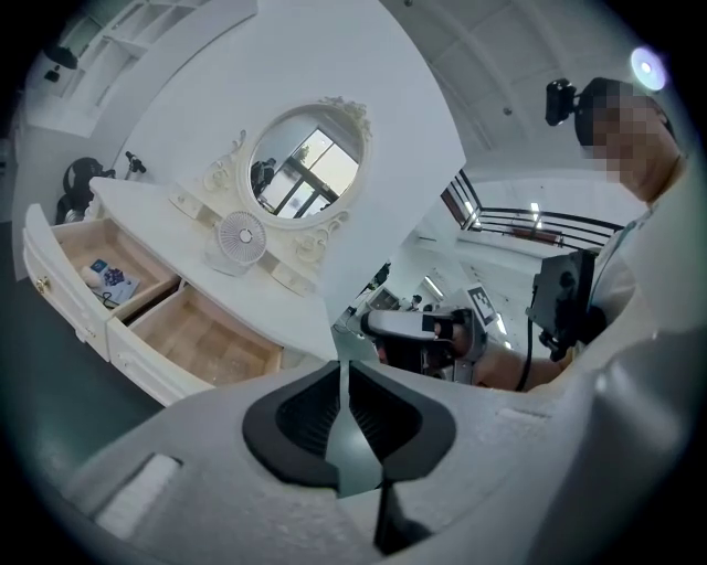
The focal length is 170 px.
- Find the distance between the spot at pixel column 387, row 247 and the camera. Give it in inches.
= 35.4
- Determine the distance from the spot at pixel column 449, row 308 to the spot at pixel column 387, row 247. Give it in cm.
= 73.8
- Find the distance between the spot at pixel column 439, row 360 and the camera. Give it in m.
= 0.185
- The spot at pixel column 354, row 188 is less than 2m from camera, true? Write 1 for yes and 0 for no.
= 1
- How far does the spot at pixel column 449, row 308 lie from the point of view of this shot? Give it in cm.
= 19.8
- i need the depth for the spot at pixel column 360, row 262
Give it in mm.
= 878
